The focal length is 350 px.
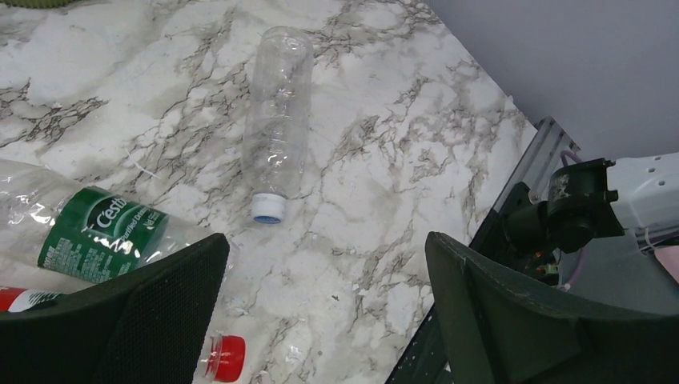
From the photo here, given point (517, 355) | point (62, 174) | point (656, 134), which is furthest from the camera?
point (656, 134)

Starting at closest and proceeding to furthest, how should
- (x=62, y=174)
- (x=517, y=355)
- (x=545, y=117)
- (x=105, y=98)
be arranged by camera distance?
1. (x=517, y=355)
2. (x=62, y=174)
3. (x=105, y=98)
4. (x=545, y=117)

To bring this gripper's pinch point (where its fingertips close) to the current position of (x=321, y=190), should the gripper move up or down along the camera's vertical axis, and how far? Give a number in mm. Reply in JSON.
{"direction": "up", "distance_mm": 26}

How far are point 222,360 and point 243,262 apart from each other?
0.307 feet

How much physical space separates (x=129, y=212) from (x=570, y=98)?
71.4 centimetres

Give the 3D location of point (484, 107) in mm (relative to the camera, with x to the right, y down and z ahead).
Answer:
(243, -153, 594)

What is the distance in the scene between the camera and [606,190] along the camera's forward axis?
371 mm

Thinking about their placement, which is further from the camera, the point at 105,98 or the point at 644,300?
the point at 644,300

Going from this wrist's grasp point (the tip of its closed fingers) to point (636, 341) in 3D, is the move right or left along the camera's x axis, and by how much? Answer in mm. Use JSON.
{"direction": "right", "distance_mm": 48}

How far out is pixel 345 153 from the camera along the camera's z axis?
0.422 meters

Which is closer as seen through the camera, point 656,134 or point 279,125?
point 279,125

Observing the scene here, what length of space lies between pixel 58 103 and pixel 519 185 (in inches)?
23.04

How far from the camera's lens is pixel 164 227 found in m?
0.247

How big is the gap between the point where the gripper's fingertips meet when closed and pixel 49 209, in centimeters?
19.7

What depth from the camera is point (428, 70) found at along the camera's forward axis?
56.3 centimetres

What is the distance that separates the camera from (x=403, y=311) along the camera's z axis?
37.8 centimetres

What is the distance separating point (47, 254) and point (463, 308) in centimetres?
25.4

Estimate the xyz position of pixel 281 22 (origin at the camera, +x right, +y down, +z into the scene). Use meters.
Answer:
(-0.080, -0.229, 0.454)

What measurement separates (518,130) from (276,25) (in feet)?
1.471

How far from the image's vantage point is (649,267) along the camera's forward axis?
0.641 m

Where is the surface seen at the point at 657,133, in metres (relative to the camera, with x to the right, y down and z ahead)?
(0.535, -0.107, 0.583)

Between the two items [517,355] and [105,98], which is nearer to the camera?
[517,355]

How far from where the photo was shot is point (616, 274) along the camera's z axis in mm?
584

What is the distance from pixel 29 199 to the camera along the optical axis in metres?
0.220

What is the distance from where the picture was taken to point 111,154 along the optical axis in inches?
11.97

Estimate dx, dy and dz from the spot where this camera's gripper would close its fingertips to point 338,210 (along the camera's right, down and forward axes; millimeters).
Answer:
(3, -2, 239)
